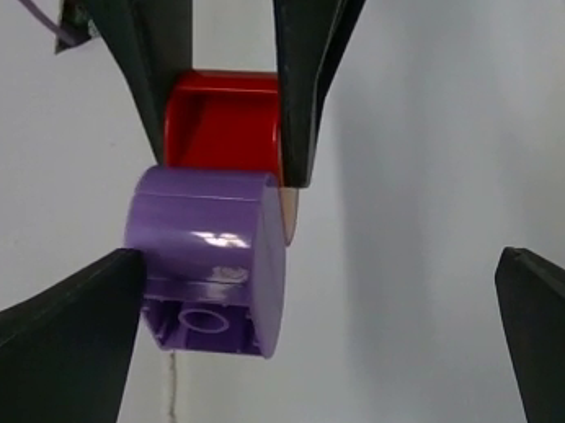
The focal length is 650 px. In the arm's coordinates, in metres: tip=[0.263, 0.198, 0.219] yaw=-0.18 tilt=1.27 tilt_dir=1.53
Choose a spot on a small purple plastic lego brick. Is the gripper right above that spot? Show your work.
Small purple plastic lego brick: at (206, 227)
Going straight down, the gripper lands at: (490, 364)
Error right in the picture ≈ -0.023 m
Error up in the picture ≈ 0.011 m
Picture right, in the arm's axes = (cos(yaw), sin(yaw)) = (cos(-0.18), sin(-0.18)) = (0.984, -0.179)
Picture up, in the arm's axes = (-sin(yaw), cos(yaw)) = (0.179, 0.984)
Move = error right × picture right + error up × picture up = -0.023 × (0.984, -0.179) + 0.011 × (0.179, 0.984) = (-0.021, 0.015) m
Target = tip + move = (0.263, 0.198) + (-0.021, 0.015) = (0.242, 0.213) m
Distance to move = √((-0.021)² + 0.015²) = 0.026 m
Lined up (within 0.02 m)? 0.026 ≥ 0.02, so no
